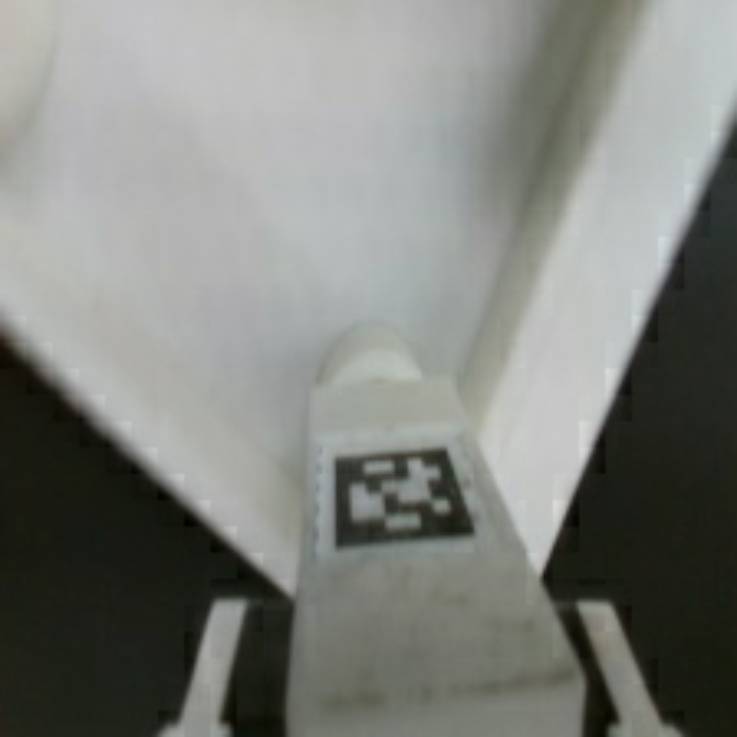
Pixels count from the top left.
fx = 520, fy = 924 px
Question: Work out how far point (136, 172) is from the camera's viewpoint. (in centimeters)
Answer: 14.2 cm

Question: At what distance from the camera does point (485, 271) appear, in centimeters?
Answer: 15.3 cm

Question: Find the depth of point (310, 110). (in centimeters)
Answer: 14.4 cm

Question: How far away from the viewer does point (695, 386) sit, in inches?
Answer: 6.4 in

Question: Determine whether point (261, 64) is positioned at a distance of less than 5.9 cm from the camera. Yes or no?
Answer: No

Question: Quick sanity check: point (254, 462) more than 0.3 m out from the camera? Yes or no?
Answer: No

